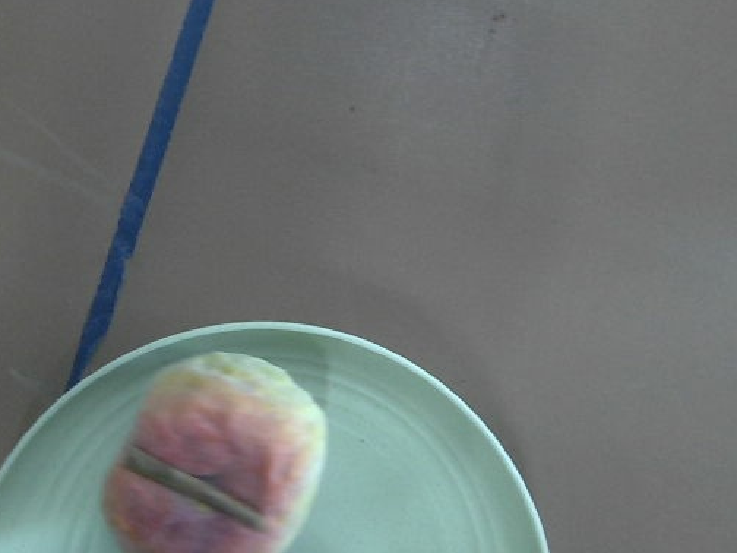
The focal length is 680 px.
<question>What is the depth value of the spot at column 278, row 107? Round it.</question>
<answer>0.29m</answer>
<question>i need the depth for the spot at column 712, row 94
Round it.</question>
<answer>0.30m</answer>
<question>What is the depth value of the spot at column 152, row 365? Round it.</question>
<answer>0.26m</answer>
